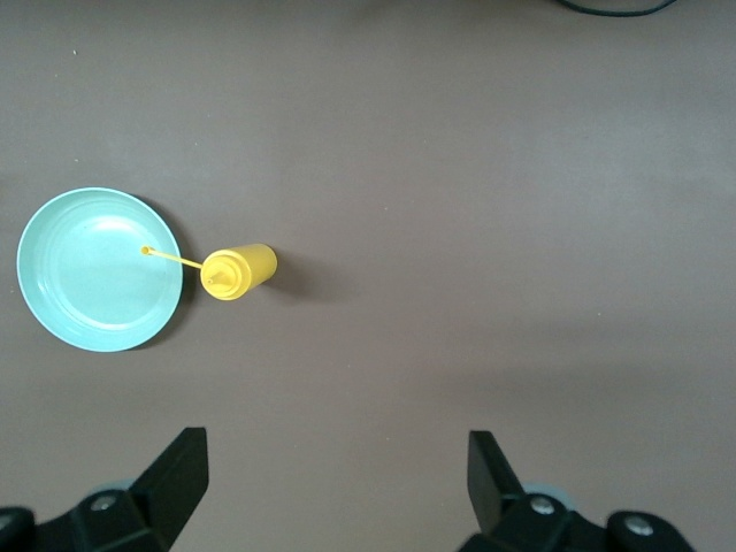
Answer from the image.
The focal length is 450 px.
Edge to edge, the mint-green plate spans 7.7 in.
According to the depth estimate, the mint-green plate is 21.7 in from the camera.
